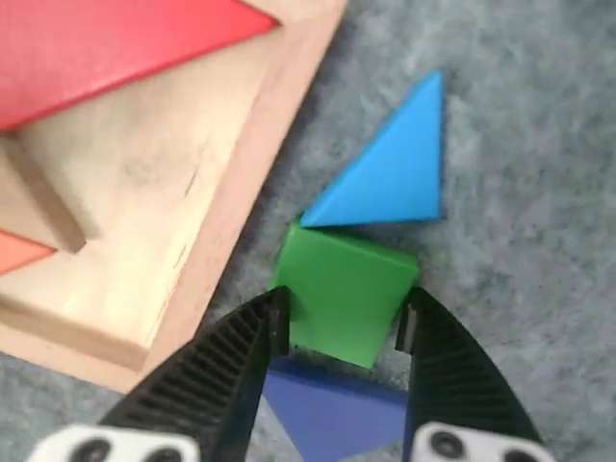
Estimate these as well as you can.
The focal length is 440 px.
**How far from the camera would you say point (70, 44) is in mm? Return JSON.**
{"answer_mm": 92}

**How far from the camera would you say the tray at (253, 183) is in mm? Return JSON.**
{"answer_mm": 107}

**How far from the camera would you say the green square at (346, 276) is in mm? Return JSON.**
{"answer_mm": 116}

**How far from the camera would you say point (143, 334) is in mm? Return JSON.**
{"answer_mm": 134}

**How far from the camera would you say point (267, 144) is in mm? Return JSON.**
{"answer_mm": 103}

**How far from the camera would you say point (230, 81) is in mm? Return JSON.**
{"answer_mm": 104}

